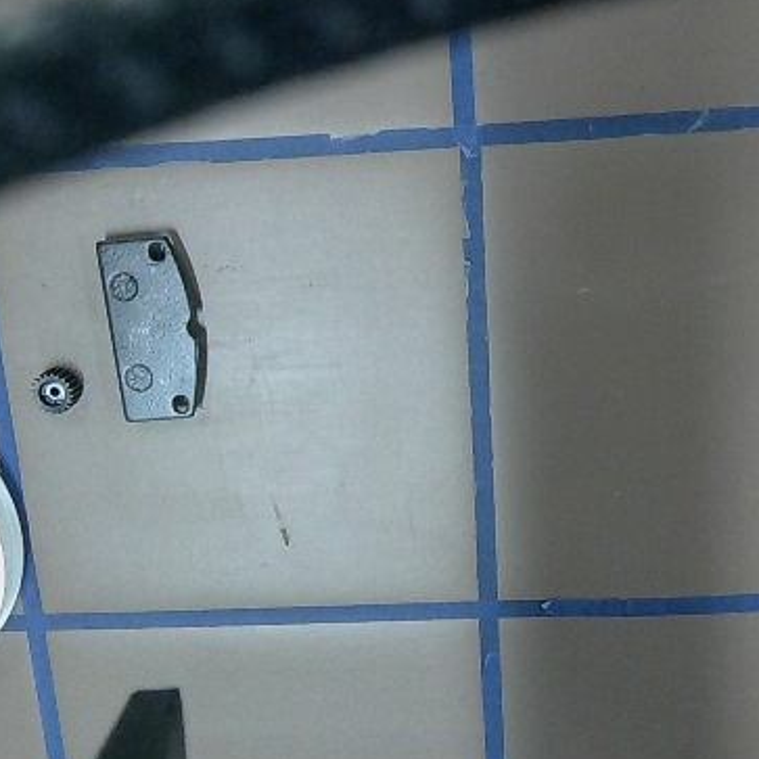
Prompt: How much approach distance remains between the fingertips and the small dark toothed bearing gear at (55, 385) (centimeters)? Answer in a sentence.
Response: Along where the gripper points, the separation between its tips and the small dark toothed bearing gear at (55, 385) is 31.8 cm.

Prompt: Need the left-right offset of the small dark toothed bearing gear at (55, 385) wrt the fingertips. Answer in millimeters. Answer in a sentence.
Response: For the fingers to line up with the small dark toothed bearing gear at (55, 385), the hand should shift 184 mm left.

